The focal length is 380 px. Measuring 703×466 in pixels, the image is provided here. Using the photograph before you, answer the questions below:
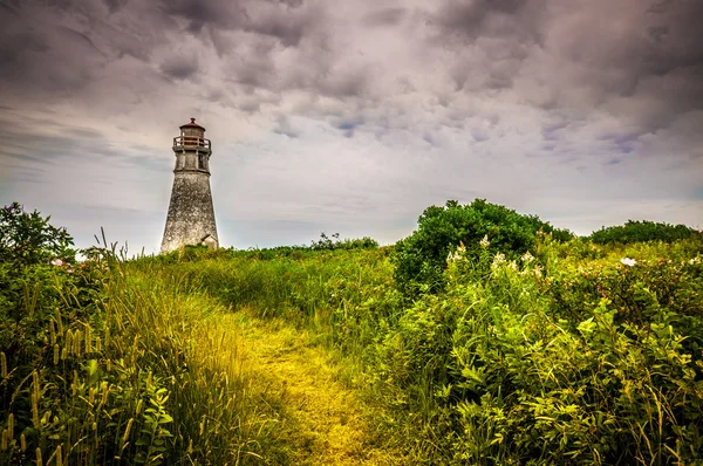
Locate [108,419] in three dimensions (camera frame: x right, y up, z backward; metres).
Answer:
(-1.64, -1.26, -2.60)

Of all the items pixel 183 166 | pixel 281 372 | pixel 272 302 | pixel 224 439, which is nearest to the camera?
pixel 224 439

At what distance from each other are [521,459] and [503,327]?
41.1 inches

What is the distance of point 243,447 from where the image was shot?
310cm

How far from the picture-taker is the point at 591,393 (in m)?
2.91

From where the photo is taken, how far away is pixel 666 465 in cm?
220

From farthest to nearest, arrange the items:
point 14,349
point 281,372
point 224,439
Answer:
point 281,372
point 224,439
point 14,349

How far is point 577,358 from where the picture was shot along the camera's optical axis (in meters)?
2.72

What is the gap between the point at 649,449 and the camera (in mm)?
2119

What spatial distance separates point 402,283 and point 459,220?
4.76 feet

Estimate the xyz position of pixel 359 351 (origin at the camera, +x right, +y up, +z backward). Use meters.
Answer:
(0.11, -1.68, -5.42)

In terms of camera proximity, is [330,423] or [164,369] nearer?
[164,369]

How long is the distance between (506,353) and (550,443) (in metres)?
0.67

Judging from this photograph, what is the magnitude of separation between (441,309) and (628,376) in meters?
1.82

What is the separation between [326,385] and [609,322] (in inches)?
127

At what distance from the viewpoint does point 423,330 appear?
407cm

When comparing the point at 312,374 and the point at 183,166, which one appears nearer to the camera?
the point at 312,374

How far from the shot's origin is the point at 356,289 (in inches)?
292

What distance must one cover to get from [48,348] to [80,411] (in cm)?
65

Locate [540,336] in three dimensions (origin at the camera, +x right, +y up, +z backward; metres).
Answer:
(1.57, -0.86, -3.20)

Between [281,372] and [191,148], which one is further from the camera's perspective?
[191,148]

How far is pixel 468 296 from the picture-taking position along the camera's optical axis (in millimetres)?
4168

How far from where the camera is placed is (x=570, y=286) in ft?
11.2
